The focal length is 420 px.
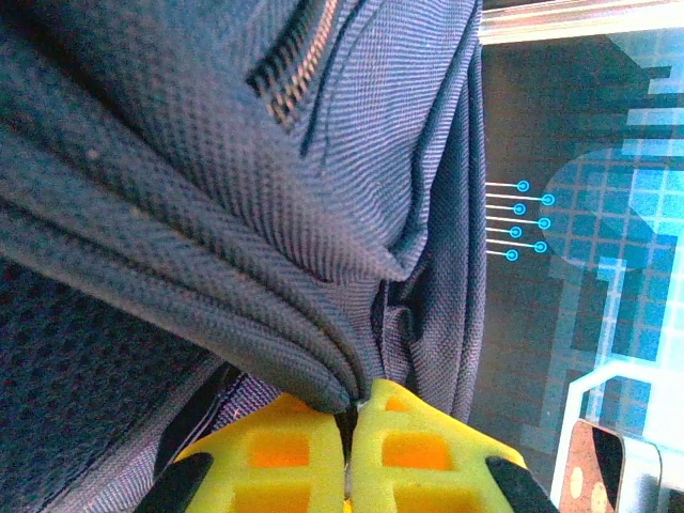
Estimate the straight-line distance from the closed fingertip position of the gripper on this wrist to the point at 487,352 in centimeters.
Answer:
63.6

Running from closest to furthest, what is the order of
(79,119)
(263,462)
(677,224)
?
(79,119)
(263,462)
(677,224)

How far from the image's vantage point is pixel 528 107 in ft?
2.143

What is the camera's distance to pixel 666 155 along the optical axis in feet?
1.870

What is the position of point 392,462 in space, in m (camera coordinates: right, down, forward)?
(0.009, 0.036, 0.072)

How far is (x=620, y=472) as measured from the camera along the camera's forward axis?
122mm

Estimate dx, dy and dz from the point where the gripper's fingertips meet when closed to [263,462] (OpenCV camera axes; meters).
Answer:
(-0.014, 0.000, -0.024)

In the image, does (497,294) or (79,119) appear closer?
(79,119)

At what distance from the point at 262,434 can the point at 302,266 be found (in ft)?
0.096

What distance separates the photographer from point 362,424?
71 mm

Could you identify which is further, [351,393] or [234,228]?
[351,393]

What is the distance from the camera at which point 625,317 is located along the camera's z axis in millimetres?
587

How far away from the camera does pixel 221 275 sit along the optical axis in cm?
5.9

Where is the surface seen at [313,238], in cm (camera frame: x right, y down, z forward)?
(-0.5, -0.3, 7.1)

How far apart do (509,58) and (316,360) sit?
0.737 meters

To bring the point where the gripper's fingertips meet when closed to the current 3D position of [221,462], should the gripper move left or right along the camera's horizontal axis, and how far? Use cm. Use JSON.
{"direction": "left", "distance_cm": 1.9}

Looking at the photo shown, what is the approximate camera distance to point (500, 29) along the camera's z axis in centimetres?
65.7

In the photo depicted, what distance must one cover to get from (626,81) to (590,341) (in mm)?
379

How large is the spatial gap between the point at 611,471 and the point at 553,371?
566mm

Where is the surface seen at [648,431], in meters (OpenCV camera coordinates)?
(0.424, 0.242, 0.569)

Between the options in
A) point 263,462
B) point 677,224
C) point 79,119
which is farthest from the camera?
point 677,224

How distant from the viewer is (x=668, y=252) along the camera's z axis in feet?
1.857

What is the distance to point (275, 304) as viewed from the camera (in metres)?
0.066

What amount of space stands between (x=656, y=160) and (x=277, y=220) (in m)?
0.691

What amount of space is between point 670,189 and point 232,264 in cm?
69.6

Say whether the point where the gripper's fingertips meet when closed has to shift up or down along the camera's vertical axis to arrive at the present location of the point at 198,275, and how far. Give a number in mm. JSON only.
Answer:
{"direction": "up", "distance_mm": 32}
